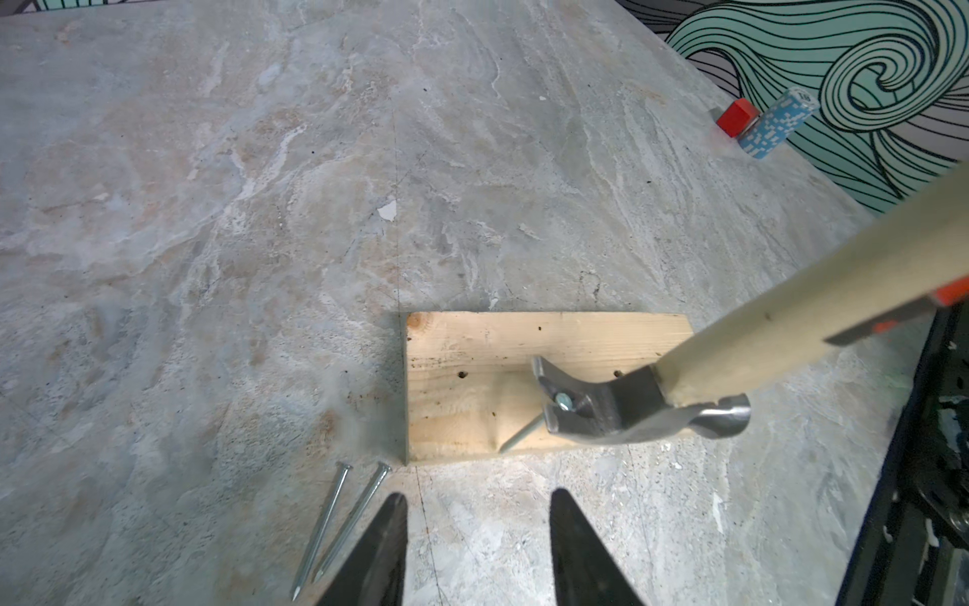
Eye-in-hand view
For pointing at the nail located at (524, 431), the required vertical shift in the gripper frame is down.
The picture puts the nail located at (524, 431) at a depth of 0.18 m.
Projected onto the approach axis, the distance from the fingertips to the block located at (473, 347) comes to 0.11 m.
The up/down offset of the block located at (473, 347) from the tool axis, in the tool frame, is 0.02 m down.
